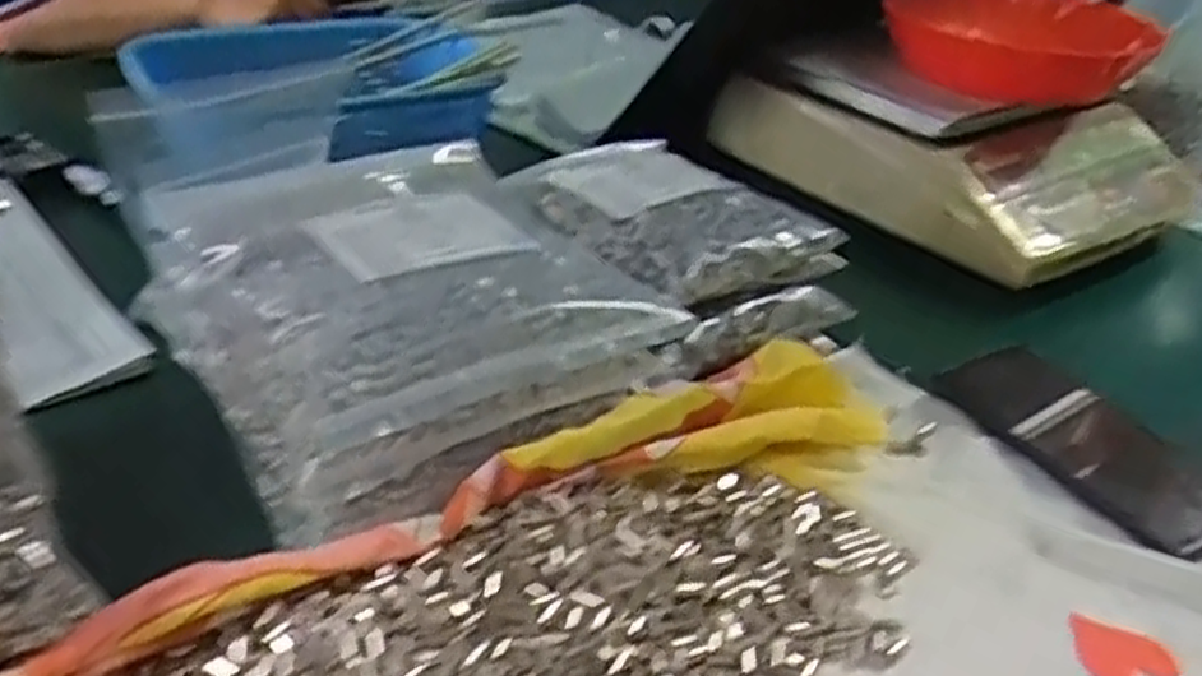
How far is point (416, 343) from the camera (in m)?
0.472
